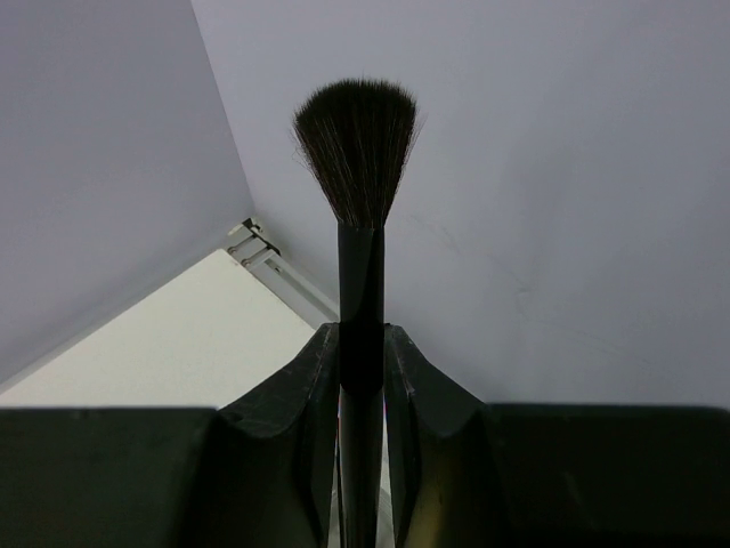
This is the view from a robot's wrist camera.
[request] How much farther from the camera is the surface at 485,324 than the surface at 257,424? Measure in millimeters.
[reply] 287 millimetres.
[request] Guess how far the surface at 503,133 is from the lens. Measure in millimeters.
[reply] 242 millimetres.
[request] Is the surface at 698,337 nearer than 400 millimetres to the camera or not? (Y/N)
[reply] Y.
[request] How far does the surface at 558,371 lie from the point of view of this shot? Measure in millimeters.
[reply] 325 millimetres.
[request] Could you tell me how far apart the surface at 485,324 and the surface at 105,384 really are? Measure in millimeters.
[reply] 359 millimetres.
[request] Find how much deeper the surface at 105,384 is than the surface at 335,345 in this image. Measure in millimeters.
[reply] 305 millimetres.
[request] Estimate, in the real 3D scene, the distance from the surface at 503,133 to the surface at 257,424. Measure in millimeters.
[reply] 220 millimetres.
